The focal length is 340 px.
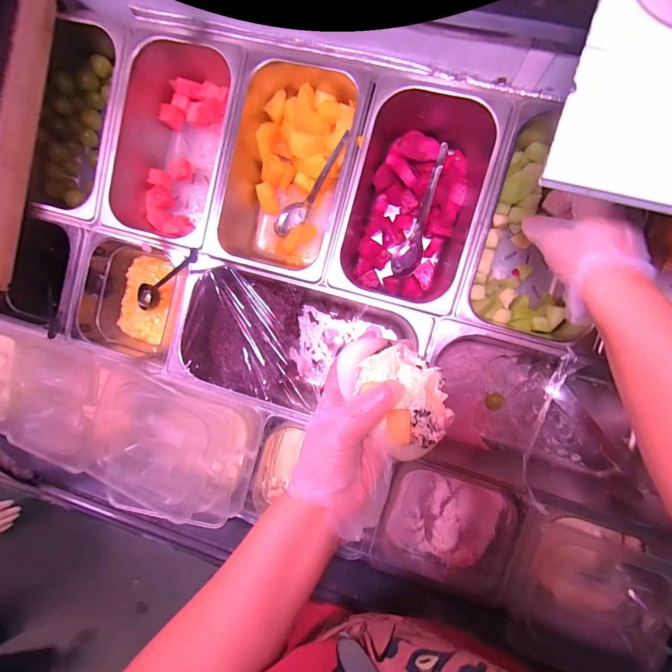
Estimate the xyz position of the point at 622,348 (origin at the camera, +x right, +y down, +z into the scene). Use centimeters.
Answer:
(22.1, 1.0, 26.5)

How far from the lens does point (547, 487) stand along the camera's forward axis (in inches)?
19.40

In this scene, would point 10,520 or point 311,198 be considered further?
point 10,520

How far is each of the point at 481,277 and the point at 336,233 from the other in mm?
193

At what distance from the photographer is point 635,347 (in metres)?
0.257

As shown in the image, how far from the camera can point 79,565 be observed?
4.770 ft

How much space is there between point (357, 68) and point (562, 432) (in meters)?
0.545

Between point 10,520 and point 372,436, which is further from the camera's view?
point 10,520

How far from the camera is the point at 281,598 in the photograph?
0.886ft

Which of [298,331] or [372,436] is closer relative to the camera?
[372,436]

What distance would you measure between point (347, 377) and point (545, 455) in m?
0.357

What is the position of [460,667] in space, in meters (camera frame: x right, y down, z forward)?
(0.081, 0.216, 0.223)

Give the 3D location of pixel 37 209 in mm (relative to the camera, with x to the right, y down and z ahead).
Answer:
(-426, -180, 489)

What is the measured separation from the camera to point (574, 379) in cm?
47.7

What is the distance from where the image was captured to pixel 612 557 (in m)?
0.417

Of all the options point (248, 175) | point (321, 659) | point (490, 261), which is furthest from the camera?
point (248, 175)

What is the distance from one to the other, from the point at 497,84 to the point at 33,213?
2.080 feet

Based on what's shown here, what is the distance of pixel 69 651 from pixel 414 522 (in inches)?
70.07

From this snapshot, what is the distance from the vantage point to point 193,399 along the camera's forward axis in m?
0.432

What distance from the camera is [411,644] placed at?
244 mm

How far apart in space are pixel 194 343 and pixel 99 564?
161.0 cm

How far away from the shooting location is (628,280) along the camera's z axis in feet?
0.874

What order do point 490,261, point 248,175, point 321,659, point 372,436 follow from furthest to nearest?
point 248,175, point 490,261, point 372,436, point 321,659
